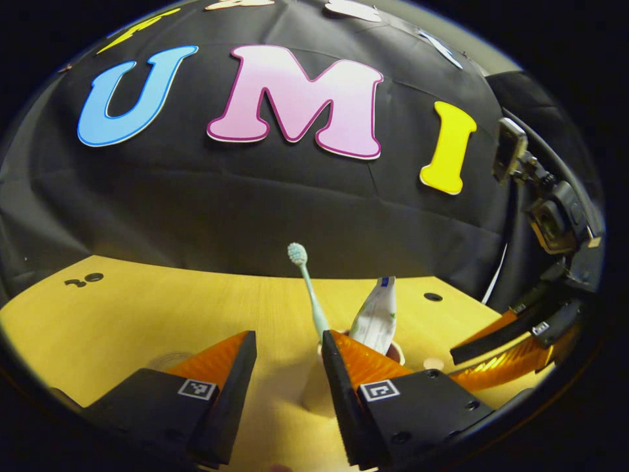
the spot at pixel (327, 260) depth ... 501 millimeters
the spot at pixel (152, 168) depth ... 317 millimeters
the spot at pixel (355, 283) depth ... 520 millimeters
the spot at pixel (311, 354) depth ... 248 millimeters
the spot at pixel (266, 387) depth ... 174 millimeters
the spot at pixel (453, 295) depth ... 484 millimeters
